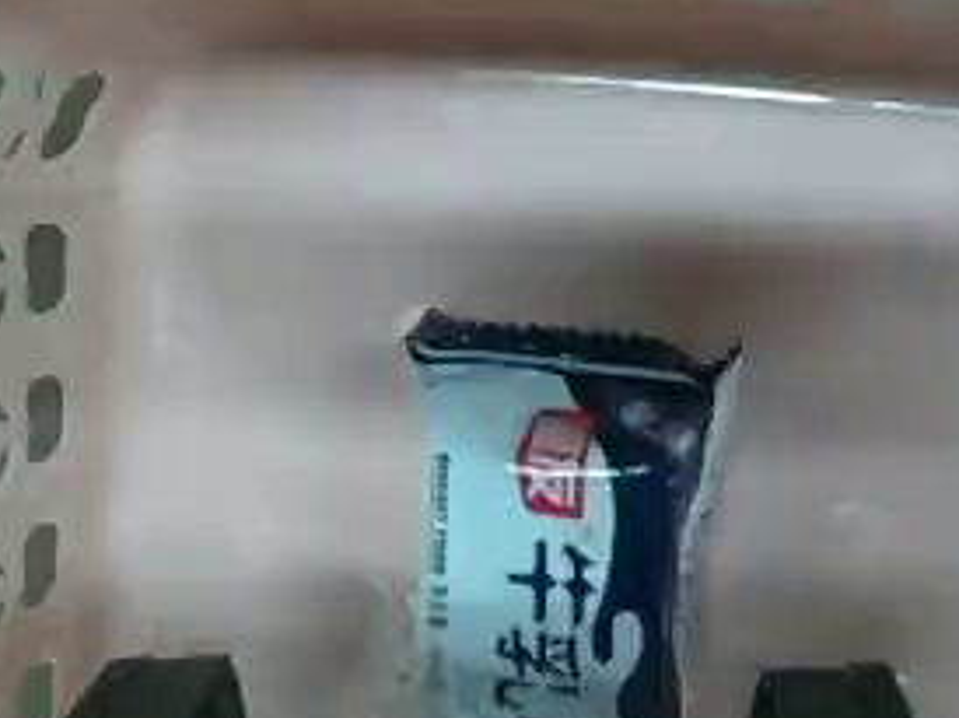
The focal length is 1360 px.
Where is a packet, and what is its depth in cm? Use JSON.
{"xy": [575, 439], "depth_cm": 19.3}
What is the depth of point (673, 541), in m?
0.193
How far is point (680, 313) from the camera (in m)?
0.206
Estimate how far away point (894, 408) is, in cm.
20.5
